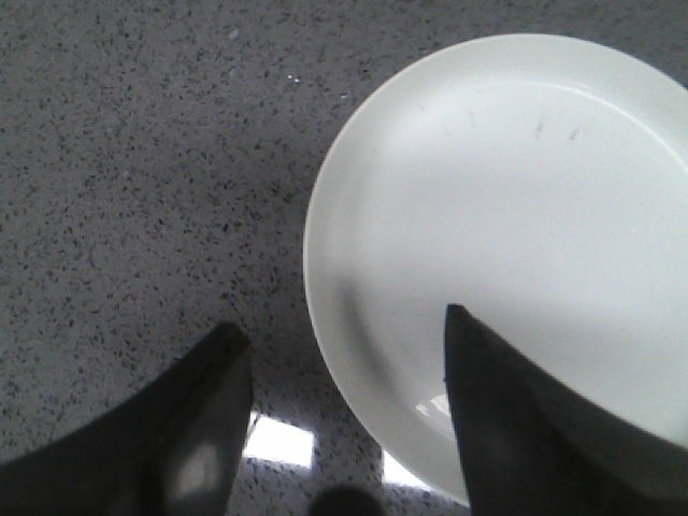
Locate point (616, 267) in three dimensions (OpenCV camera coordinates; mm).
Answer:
(112, 14, 219)

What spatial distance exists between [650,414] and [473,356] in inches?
5.66

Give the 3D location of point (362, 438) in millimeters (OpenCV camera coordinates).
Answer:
(7, 80, 209)

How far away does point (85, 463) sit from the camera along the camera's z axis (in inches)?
2.65

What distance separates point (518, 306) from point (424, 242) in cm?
4.6

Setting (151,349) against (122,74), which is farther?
(122,74)

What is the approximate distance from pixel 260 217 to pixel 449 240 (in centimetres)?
8.1

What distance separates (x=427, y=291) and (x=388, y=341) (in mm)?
26

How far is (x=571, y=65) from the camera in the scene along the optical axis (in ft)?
0.744

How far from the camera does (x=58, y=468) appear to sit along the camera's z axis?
0.218 feet

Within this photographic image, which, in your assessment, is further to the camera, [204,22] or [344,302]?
[204,22]

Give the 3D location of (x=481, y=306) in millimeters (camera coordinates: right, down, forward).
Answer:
(56, 30, 216)

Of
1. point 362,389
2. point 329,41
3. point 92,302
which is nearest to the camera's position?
point 362,389

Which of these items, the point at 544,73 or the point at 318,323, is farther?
the point at 544,73

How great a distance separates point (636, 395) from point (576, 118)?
116 millimetres

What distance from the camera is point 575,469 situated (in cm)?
6.9

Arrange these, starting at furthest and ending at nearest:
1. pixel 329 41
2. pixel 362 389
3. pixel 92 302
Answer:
pixel 329 41 → pixel 92 302 → pixel 362 389

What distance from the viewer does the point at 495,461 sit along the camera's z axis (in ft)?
0.303

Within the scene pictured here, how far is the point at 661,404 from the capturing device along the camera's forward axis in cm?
20.8

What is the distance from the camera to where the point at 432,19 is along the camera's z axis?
0.808 feet

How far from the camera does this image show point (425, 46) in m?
0.243

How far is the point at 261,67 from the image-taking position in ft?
0.784

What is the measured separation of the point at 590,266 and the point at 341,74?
0.135m
